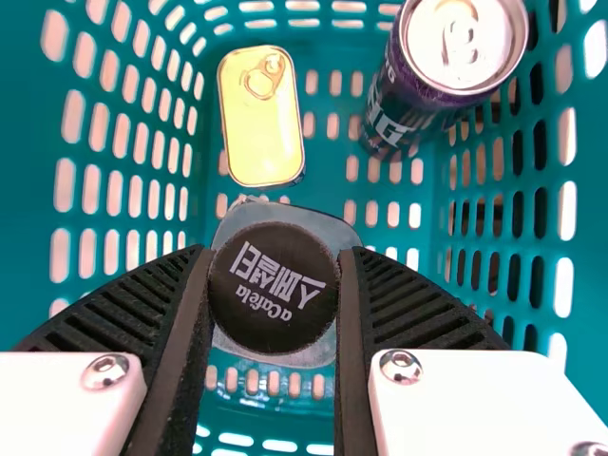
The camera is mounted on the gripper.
Query: How far is the cylindrical can from where the picture was taken, in centimeters?
Result: 15.9 centimetres
Query: 3 centimetres: is the rounded-corner tin wider than that? Yes or no?
Result: yes
Query: Need the rounded-corner tin's length. (Unit: centimeters)
Result: 10.2 centimetres
Query: Let me know the depth of the rounded-corner tin. (Unit: centimeters)
Result: 26.5 centimetres
